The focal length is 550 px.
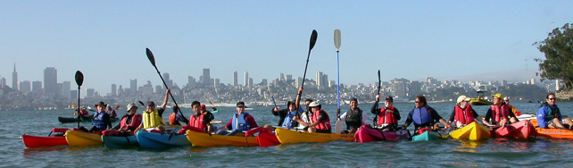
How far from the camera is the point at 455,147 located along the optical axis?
13.5 meters

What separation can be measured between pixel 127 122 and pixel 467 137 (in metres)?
9.51

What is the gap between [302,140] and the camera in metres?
14.3

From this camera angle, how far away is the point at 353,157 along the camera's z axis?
1225cm

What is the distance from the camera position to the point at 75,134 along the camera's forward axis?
49.2 feet

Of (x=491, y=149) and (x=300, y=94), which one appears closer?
(x=491, y=149)

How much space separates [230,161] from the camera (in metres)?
12.1

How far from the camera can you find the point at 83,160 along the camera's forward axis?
13.0m

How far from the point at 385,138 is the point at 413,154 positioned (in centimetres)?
218

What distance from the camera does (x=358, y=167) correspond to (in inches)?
433

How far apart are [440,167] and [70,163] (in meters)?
8.24

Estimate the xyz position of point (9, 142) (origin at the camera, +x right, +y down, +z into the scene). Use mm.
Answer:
(-9733, 2053, 19219)

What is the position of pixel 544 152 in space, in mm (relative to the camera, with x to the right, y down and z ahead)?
(5780, 1527, 12242)

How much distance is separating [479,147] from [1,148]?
13891 mm

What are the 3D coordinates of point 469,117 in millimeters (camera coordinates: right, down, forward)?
(5093, 929, 15195)

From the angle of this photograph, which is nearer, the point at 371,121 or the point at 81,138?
the point at 81,138

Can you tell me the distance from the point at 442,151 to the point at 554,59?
6737cm

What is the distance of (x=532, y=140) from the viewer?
1445cm

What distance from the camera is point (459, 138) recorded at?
14.6 metres

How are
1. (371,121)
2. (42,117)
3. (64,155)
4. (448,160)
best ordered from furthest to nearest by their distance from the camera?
(42,117), (371,121), (64,155), (448,160)

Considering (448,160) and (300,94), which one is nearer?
(448,160)

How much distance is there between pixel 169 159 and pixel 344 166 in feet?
13.5

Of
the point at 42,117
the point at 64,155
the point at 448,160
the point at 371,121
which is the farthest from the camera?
the point at 42,117
